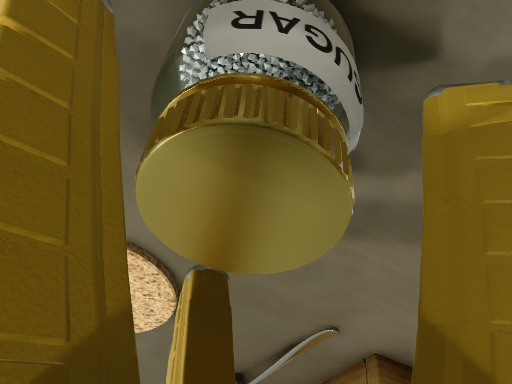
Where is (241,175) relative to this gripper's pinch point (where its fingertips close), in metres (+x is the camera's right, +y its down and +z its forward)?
(-0.001, 0.007, -0.027)

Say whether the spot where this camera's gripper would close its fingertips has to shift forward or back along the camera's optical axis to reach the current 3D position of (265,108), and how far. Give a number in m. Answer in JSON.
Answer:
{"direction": "back", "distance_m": 0.033}

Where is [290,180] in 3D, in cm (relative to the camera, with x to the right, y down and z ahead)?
(0.8, -0.3, 10.9)

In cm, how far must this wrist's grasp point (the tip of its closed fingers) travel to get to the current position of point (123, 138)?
8.8

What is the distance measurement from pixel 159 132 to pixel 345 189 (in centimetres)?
4.5

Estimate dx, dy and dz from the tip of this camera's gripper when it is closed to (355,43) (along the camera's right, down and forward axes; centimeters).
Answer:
(3.7, -4.1, 2.9)

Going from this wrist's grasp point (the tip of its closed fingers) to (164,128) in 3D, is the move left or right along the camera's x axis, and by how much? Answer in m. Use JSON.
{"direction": "left", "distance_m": 0.019}

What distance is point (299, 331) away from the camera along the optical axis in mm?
301

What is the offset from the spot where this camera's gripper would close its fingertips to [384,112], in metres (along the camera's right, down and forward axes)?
(0.052, -0.020, 0.048)

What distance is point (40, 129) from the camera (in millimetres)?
66

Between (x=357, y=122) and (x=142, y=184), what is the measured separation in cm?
6.2

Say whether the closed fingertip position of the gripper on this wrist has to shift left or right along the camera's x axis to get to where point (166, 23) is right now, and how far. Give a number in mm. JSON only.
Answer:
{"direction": "left", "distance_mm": 29}

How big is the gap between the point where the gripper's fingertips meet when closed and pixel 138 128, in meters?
0.080

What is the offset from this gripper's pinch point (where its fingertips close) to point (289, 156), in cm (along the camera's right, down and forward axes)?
(1.0, 0.3, -3.2)

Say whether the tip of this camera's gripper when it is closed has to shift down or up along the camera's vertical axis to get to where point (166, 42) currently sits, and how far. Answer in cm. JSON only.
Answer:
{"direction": "up", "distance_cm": 4.3}

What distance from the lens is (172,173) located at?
0.361 ft

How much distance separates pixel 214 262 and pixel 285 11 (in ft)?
0.235

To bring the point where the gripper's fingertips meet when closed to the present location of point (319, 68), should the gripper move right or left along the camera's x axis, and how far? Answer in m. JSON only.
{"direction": "right", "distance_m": 0.019}

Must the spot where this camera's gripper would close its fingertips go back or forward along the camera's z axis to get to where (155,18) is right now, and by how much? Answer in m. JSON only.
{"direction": "forward", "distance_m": 0.029}

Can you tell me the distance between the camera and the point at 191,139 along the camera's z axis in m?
0.103
